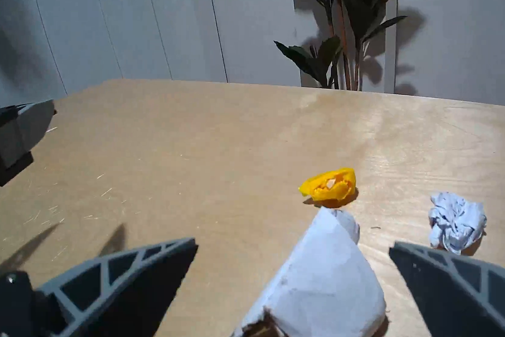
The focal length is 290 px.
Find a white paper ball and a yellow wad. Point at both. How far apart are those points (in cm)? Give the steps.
White paper ball: at (456, 222), depth ≈ 19.8 cm
Yellow wad: at (329, 188), depth ≈ 25.5 cm
Gap in the image plane ≈ 8.5 cm
Depth gap = 25.5 - 19.8 = 5.7 cm
Distance = √(gap in the image plane² + depth gap²) = √(8.5² + 5.7²) = 10.2 cm
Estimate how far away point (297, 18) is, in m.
1.54
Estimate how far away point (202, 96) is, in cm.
63.6
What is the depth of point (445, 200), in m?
0.21
